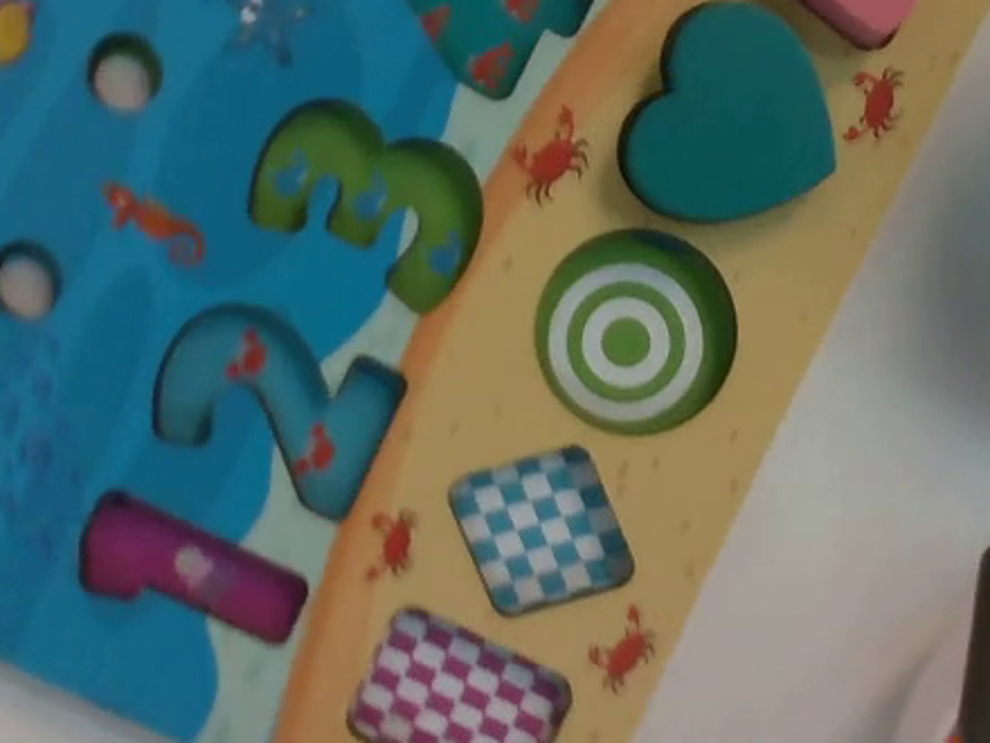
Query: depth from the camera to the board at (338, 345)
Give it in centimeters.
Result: approximately 23.4 centimeters
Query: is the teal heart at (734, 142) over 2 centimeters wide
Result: yes
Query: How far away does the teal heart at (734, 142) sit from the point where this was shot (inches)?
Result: approximately 9.1 inches
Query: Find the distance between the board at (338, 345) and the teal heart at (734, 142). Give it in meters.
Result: approximately 0.076 meters
